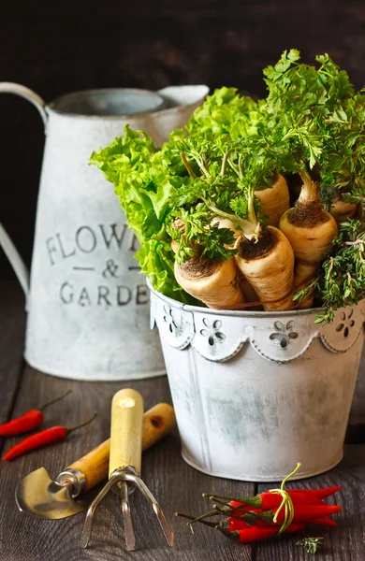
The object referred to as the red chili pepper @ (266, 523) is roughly eight centimetres long.
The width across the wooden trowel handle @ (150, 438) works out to three centimetres.
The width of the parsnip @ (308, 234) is four centimetres.
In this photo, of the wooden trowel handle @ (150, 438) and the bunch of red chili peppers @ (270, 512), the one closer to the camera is the bunch of red chili peppers.
